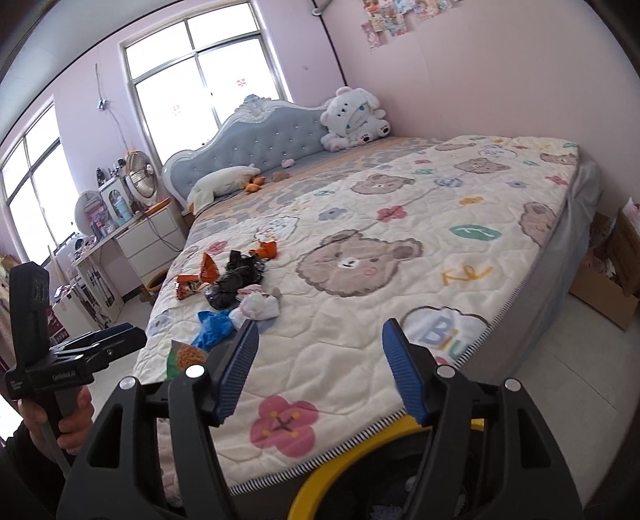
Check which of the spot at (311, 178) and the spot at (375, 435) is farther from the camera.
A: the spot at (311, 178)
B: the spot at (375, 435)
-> A
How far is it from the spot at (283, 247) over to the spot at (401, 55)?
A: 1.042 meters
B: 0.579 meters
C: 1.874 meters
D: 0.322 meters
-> C
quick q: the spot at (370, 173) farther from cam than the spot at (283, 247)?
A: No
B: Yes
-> B
